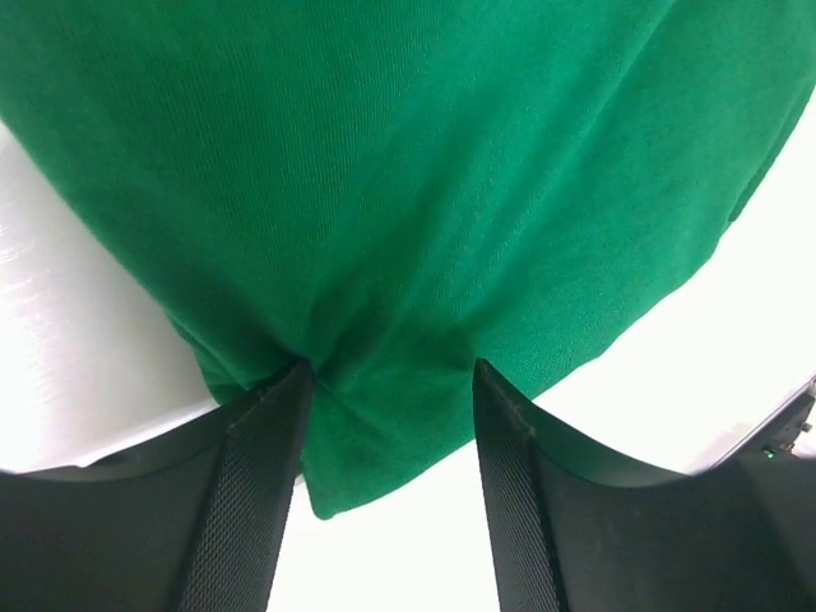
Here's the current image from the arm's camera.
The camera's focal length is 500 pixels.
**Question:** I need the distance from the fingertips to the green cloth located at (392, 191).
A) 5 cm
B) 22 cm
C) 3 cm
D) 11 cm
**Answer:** A) 5 cm

